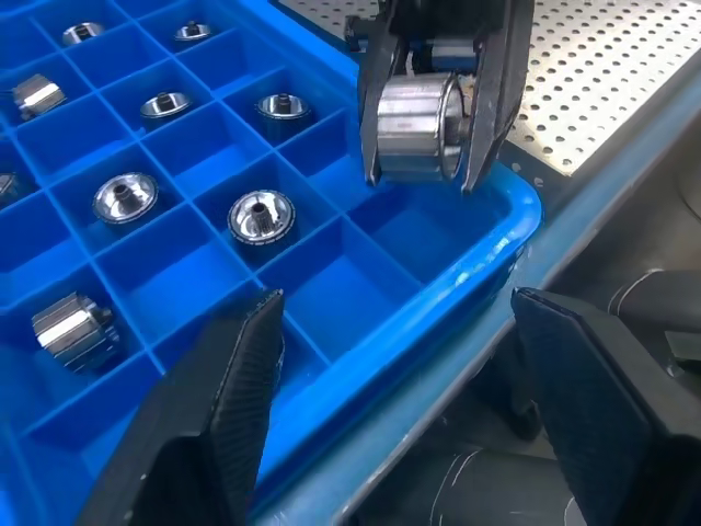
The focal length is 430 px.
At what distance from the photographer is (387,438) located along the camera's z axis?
180 mm

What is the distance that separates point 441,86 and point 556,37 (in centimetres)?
29.2

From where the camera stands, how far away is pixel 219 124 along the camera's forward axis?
25.9 cm

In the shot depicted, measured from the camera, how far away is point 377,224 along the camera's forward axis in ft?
0.770

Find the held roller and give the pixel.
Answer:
[413, 123]

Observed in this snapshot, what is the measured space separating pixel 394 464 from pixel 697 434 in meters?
0.138

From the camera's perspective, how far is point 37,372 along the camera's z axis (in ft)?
0.621

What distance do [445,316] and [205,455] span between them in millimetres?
118

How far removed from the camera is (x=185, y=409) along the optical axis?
0.062 meters

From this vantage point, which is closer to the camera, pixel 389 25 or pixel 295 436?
pixel 295 436

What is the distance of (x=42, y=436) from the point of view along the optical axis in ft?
0.524

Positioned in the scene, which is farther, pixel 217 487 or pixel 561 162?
pixel 561 162

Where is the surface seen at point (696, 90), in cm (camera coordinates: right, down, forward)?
(24.8, -12.7, 30.4)

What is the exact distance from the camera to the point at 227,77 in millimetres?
299

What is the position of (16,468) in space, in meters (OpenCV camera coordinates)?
(-0.112, 0.068, 0.143)

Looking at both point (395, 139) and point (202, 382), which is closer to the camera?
point (202, 382)

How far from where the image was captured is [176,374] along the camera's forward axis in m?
0.069

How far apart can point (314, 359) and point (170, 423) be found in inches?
4.90
